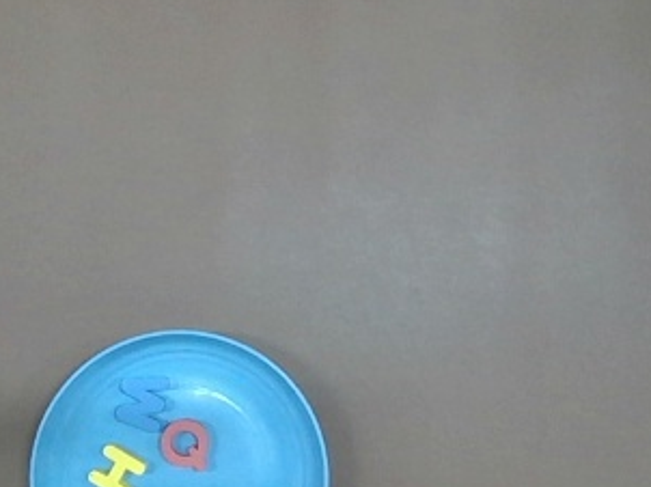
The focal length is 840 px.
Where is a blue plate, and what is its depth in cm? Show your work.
Pixel: (179, 449)
Opposite edges: (31, 479), (326, 479)
Span in pixels = 326 − 31 = 295 px
Real span ≈ 19.6 cm
Depth = focal length × real span ÷ span in pixels = 840 × 19.6 ÷ 295 = 55.8 cm
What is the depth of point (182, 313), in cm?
57.7
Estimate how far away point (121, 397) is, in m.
0.57
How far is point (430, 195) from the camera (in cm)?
58.3
